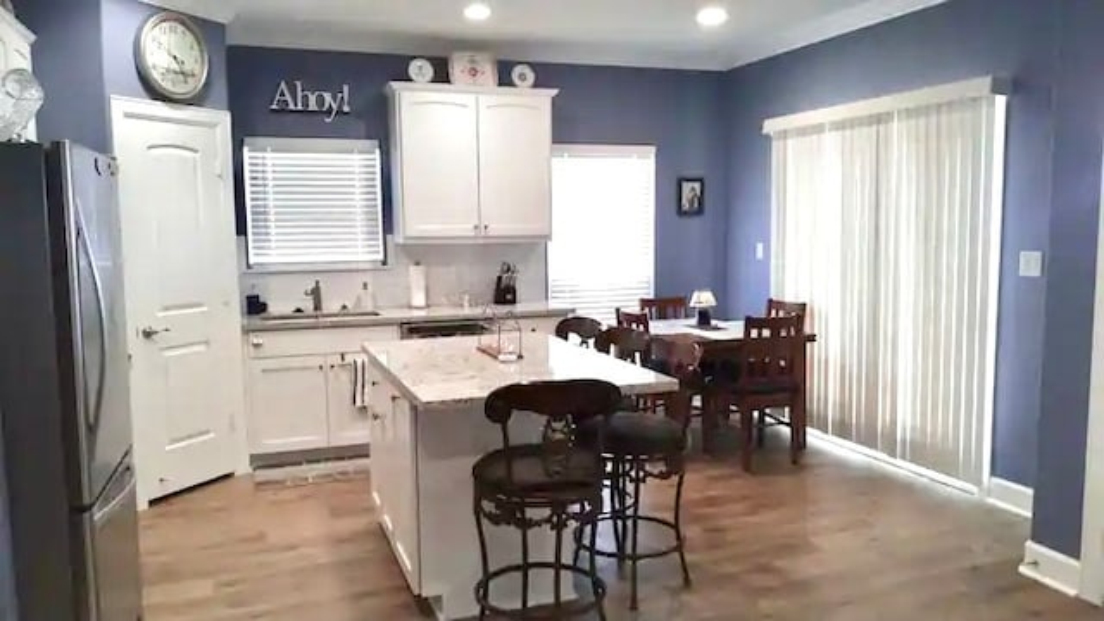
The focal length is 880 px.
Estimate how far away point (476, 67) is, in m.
5.617
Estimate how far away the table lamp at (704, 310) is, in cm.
555.1
